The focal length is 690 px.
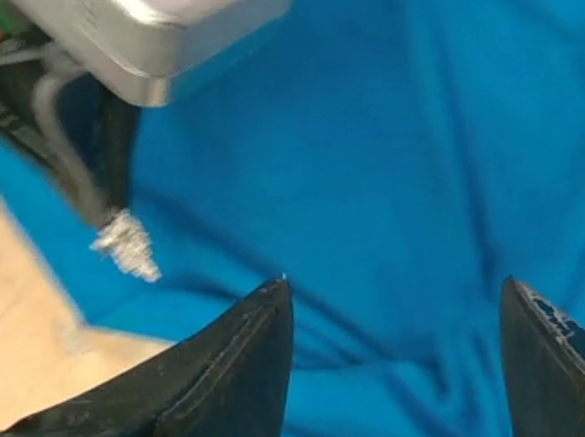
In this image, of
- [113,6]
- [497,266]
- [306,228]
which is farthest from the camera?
[306,228]

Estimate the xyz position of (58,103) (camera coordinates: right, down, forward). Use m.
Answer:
(-0.061, -0.031, 0.193)

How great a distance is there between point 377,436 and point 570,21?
0.617ft

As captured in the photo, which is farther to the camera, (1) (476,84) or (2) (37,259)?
(2) (37,259)

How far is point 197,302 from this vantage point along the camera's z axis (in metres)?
0.319

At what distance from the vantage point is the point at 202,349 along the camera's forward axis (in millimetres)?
104

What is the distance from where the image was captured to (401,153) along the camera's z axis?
11.66 inches

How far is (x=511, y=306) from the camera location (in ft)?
0.419

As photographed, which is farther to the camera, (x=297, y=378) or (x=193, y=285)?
(x=193, y=285)

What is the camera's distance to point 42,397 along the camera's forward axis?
36.1 cm

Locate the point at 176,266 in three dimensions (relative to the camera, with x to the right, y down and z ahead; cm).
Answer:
(-5.3, 2.2, 33.0)

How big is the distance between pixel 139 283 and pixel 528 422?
0.255 m

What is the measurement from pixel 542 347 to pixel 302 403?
7.48 inches

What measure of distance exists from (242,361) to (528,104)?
0.692ft

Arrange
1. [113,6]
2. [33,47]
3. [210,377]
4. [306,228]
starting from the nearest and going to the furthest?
[210,377] → [113,6] → [33,47] → [306,228]

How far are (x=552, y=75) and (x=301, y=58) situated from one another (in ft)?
0.369

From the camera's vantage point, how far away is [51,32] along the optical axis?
139 millimetres

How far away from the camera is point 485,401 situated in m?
0.277

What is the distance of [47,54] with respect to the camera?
16.6cm

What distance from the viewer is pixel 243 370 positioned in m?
0.104

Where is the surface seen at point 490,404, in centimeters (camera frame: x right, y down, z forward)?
(8.2, 7.8, 27.6)

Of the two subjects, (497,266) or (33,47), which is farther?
(497,266)

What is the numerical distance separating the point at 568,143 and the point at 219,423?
0.224m
